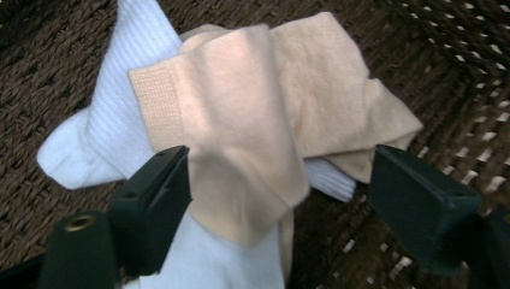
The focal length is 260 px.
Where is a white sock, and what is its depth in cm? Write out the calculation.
Position in the image: (96, 149)
Endpoints: (78, 187), (166, 18)
Apparent size = √((166 - 78)² + (187 - 18)²) = 191 px
Real size ≈ 10.3 cm
Distance = focal length × real size / apparent size = 260 × 10.3 / 191 = 14.0 cm
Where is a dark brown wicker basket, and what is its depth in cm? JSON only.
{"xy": [432, 42], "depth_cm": 18.3}
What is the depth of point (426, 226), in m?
0.070
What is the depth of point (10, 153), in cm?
15.0
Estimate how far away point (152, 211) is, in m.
0.065
